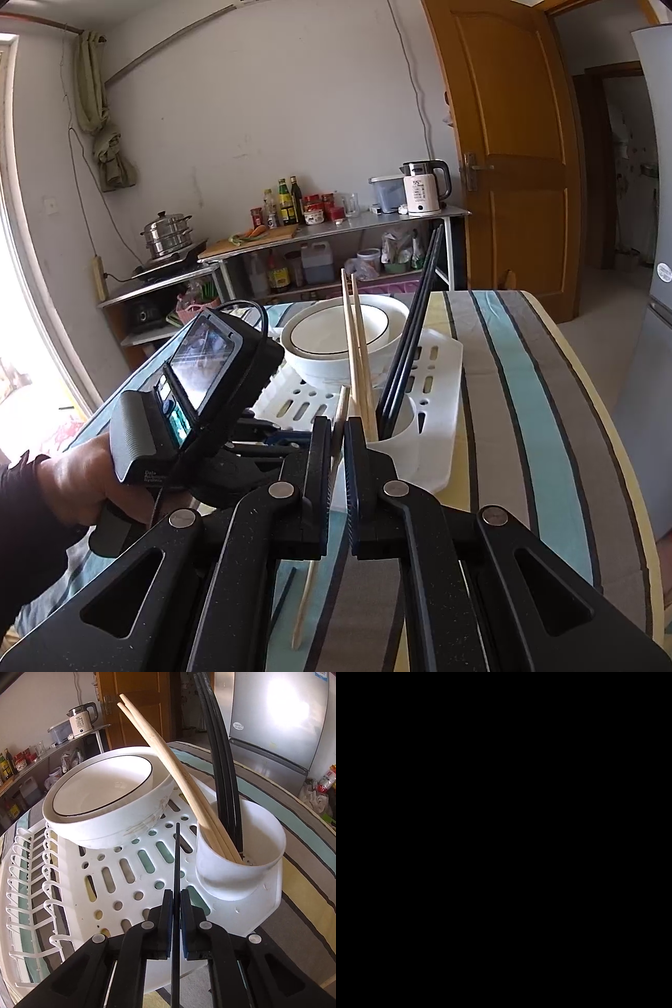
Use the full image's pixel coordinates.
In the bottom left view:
distance from camera to the surface at (124,820) (cm) = 12.0
real distance the surface at (180,727) to the surface at (138,780) (cm) = 327.7
the white drying rack seen at (117,878) minus the surface at (257,818) depth (cm) = 3.7
the black chopstick seen at (177,858) distance from the white drying rack seen at (117,878) (cm) = 6.5
lens-to-black chopstick seen at (177,858) distance (cm) = 14.8
range to the surface at (239,813) (cm) = 12.0
the surface at (138,780) depth (cm) = 17.5
the surface at (180,727) or the surface at (52,862) in front = surface at (52,862)
